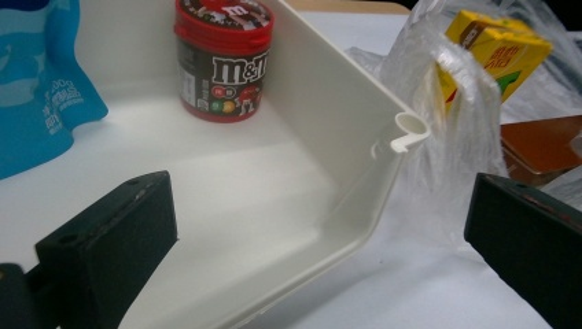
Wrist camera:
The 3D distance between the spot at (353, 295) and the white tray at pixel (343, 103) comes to 11.5 centimetres.
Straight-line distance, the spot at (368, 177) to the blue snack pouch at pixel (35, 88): 17.3 centimetres.
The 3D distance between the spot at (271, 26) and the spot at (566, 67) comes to 34.3 centimetres.
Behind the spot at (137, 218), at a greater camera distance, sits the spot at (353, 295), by 9.5 centimetres.
